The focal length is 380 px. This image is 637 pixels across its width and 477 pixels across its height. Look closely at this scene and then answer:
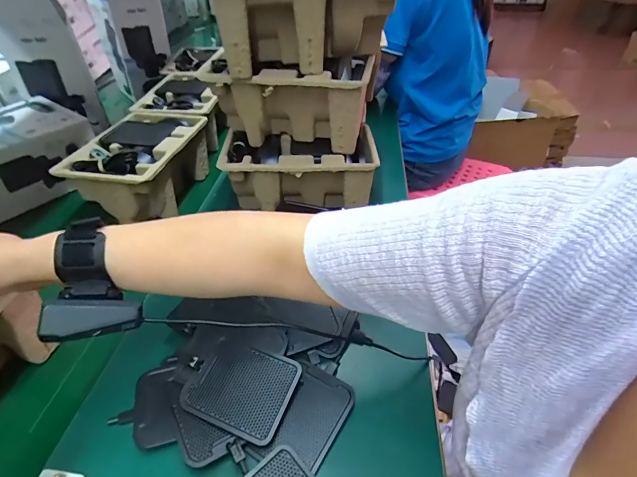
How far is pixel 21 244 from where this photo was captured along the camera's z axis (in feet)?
0.967

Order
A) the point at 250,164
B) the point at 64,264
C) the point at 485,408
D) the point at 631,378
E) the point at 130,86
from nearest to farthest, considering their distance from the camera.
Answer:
1. the point at 631,378
2. the point at 485,408
3. the point at 64,264
4. the point at 250,164
5. the point at 130,86

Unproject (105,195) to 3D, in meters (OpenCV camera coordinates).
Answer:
(-0.301, -0.061, 0.536)

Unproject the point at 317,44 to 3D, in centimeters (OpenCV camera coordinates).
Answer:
(-0.1, -23.4, 45.5)

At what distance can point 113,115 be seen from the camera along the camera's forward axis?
1.248 meters

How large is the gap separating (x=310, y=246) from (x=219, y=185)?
404 mm

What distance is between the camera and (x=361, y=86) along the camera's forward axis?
18.13 inches

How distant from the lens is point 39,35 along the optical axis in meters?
0.673

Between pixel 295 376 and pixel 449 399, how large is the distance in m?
0.563

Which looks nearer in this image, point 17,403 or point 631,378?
point 631,378

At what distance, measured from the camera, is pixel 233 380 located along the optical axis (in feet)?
1.210

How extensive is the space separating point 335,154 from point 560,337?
1.315 ft

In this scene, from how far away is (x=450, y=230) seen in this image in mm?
235

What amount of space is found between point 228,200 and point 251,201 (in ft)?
0.244

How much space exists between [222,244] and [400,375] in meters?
0.246

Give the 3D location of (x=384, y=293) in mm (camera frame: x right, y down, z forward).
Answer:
(47, 39, 270)

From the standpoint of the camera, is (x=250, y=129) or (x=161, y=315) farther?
(x=250, y=129)

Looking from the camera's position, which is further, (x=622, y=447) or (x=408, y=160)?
(x=408, y=160)

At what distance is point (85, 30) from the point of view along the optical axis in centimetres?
109.6

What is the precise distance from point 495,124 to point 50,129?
128.3 cm

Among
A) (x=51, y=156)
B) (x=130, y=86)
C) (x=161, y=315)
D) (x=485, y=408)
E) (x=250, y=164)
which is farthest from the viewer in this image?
(x=130, y=86)

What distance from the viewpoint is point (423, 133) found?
94.6cm

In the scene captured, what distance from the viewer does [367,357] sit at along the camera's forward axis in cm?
42.2
